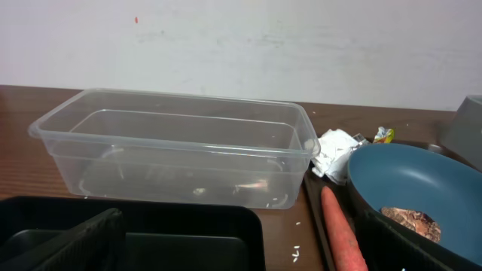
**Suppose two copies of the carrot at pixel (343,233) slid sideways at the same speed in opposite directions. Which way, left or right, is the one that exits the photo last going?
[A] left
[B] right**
A

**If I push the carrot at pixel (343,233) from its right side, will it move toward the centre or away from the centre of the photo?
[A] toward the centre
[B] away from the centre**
A

